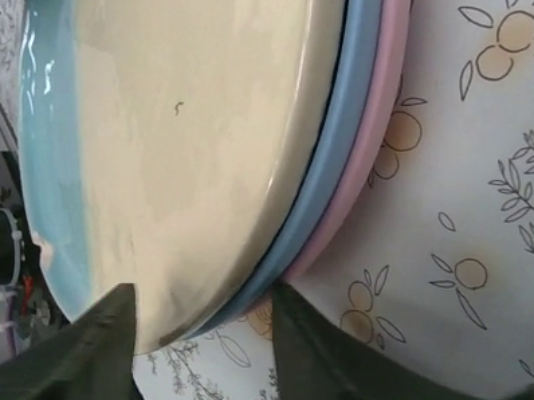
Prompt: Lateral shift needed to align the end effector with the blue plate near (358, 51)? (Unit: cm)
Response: Right: 3.2cm.

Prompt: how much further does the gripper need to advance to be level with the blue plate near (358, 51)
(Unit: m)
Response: Around 0.016m.

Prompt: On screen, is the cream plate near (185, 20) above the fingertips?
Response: Yes.

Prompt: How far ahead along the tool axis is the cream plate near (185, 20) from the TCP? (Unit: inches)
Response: Around 2.4in.

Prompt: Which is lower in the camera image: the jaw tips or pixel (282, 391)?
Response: Pixel (282, 391).

